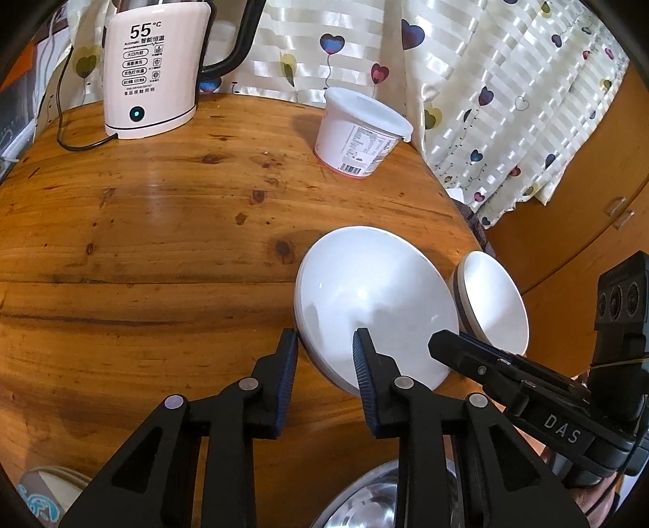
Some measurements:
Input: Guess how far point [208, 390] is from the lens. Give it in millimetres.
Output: Point [208, 390] sits about 132 millimetres away.
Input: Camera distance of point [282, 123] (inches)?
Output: Approximately 13 inches.
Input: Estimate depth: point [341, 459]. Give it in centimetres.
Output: About 14 centimetres from the camera.
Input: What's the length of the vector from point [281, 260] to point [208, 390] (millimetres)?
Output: roughly 116 millimetres
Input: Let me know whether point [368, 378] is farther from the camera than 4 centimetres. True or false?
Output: true
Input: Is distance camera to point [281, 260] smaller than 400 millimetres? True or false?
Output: true
